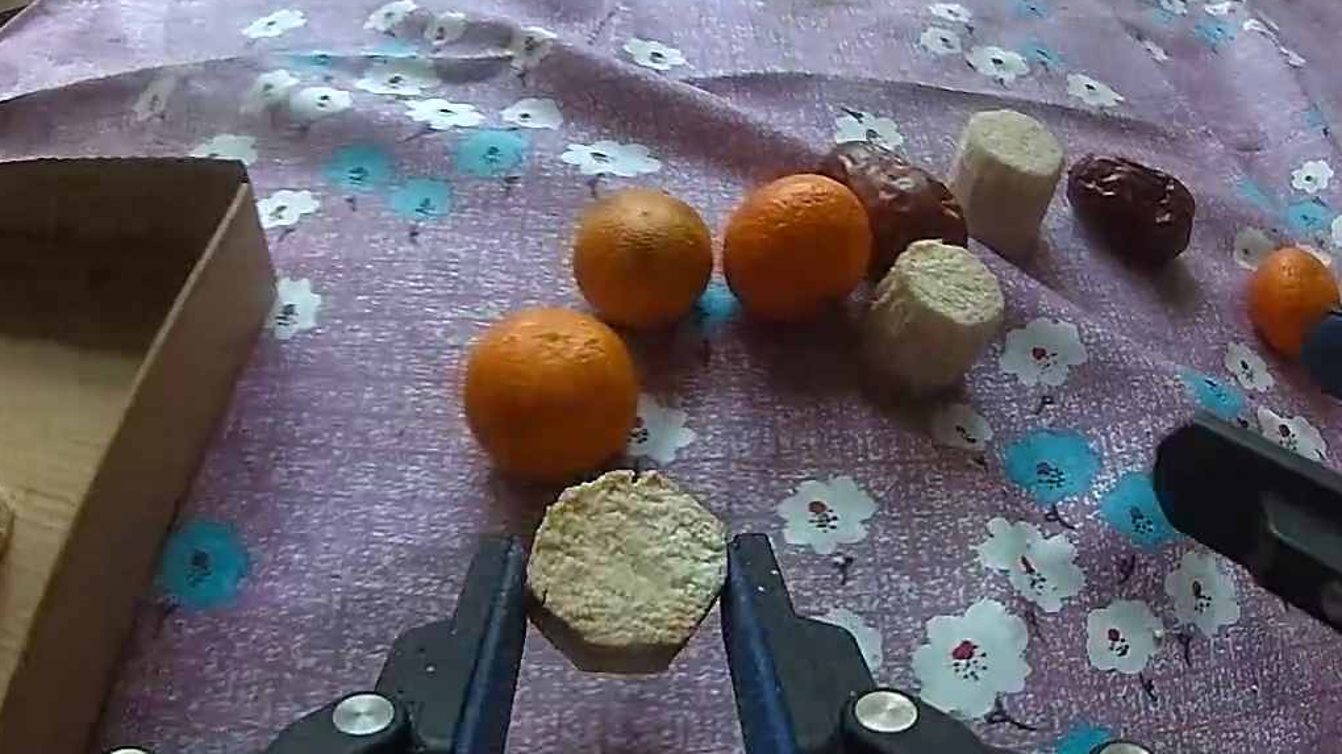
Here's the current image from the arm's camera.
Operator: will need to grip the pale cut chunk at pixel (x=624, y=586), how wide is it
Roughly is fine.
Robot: Around 3cm across.
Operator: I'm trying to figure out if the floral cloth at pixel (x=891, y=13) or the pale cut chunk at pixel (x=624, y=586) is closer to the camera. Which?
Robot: That's the pale cut chunk.
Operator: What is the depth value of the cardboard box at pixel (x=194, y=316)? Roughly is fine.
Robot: Its depth is about 16cm.
